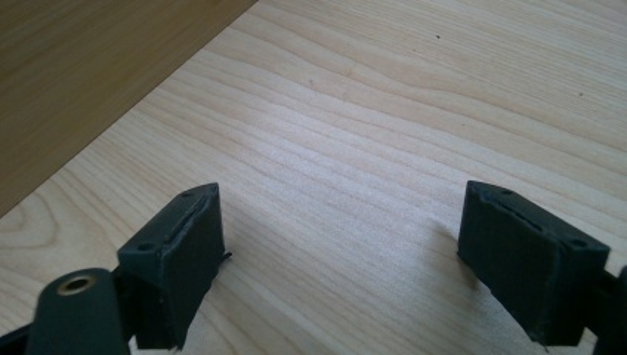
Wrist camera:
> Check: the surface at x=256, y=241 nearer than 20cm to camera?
Yes.
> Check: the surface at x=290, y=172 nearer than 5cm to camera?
No.
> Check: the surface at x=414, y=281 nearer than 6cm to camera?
No.
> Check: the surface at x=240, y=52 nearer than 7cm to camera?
No.
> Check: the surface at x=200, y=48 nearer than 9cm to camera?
No.
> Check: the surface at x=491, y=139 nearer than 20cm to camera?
Yes.
